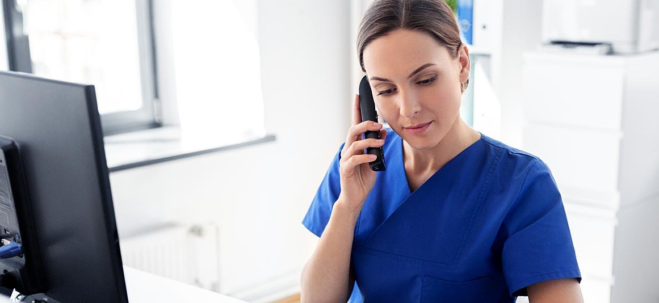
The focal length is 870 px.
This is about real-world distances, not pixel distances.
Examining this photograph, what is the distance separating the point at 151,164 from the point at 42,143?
201cm

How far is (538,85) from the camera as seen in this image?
3.41 m

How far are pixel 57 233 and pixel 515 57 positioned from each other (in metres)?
2.73

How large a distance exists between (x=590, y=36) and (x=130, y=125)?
1.92 m

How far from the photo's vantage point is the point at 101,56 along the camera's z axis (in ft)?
12.2

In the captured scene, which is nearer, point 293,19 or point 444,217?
point 444,217

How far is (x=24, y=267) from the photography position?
1.40 metres

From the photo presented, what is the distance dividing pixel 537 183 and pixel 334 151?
264 cm

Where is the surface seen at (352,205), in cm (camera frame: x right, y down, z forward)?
(4, 10, 163)

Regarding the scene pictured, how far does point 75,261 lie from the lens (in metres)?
1.30

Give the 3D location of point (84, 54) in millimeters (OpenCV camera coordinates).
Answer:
(-1013, -400, 3633)

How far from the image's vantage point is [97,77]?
371 centimetres

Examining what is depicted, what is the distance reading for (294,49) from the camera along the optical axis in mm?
3884

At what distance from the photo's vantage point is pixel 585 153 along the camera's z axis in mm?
3340

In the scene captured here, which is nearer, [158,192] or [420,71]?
[420,71]

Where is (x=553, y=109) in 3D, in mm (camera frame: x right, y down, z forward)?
(869, -162, 3394)

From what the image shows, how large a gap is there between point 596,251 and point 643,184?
1.09ft

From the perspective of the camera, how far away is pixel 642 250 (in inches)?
138

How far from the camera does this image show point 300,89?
12.9 ft

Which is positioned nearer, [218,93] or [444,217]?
[444,217]

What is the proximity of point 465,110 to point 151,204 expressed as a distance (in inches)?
55.7
